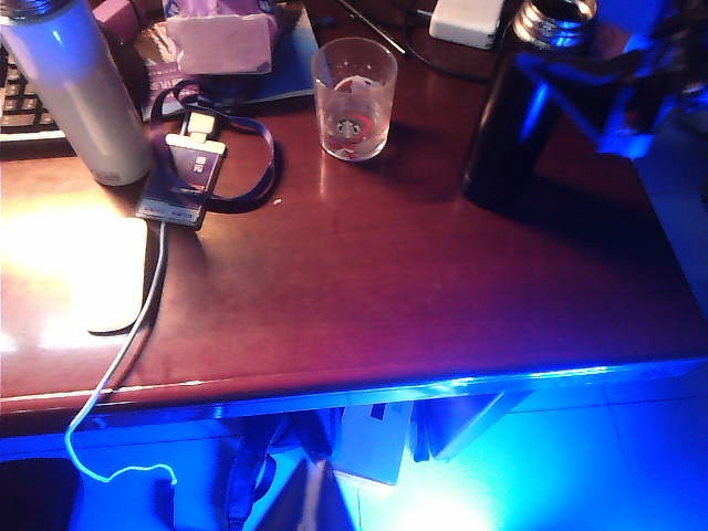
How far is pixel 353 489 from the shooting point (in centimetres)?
118.8

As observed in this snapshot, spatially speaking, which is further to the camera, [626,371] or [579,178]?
[579,178]

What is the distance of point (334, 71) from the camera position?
0.490 m

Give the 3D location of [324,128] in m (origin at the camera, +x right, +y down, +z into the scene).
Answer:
(-0.039, -0.138, 0.500)

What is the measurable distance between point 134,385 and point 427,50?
492 millimetres

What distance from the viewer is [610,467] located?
123.7 centimetres

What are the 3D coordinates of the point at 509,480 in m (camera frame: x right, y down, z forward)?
(0.350, 0.514, 1.212)

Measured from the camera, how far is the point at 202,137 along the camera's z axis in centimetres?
52.7

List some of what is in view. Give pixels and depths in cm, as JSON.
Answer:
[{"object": "thermos", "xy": [511, 105], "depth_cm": 39.9}]

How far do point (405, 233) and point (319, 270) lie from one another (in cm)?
9.1

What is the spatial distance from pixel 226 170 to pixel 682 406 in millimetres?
1348

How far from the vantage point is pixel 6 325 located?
0.425m

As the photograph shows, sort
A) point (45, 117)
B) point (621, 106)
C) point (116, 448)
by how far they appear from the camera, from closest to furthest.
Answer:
1. point (621, 106)
2. point (45, 117)
3. point (116, 448)

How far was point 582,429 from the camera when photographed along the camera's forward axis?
1278 mm

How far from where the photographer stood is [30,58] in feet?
1.202

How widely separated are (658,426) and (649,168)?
836 millimetres

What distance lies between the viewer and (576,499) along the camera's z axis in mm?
1198
